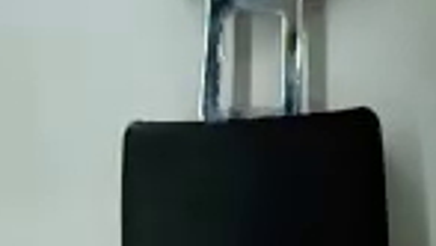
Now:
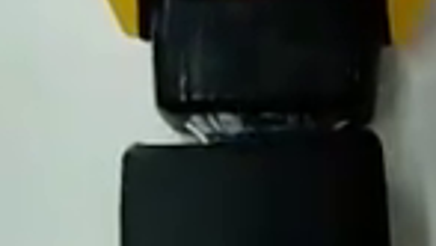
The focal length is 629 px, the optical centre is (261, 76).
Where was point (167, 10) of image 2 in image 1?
moved
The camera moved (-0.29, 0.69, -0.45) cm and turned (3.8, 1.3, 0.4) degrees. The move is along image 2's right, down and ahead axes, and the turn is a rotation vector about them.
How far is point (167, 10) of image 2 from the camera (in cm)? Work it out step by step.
Same point in image 1: it moved, so can't triangulate
Depth by eye ≈ 13.8 cm
